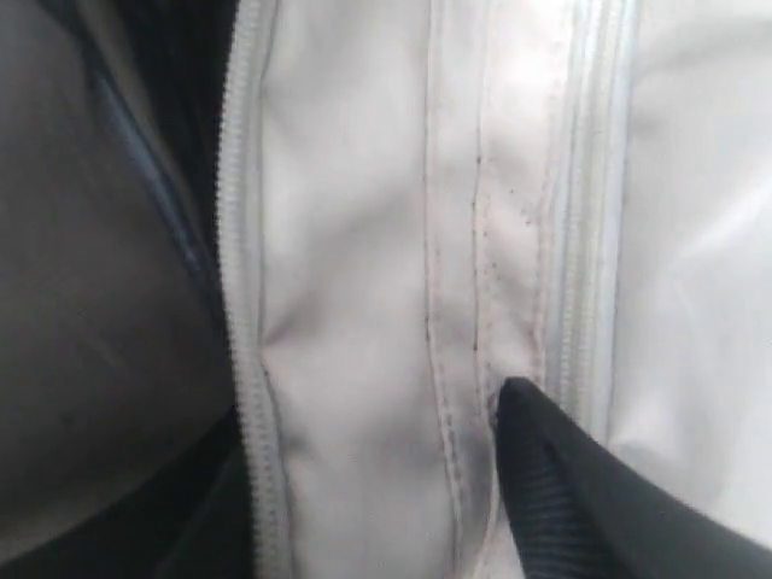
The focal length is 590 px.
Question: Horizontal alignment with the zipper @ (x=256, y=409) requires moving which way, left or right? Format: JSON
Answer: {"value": "left"}

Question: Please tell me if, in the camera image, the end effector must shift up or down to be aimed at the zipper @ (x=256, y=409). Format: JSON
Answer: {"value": "up"}

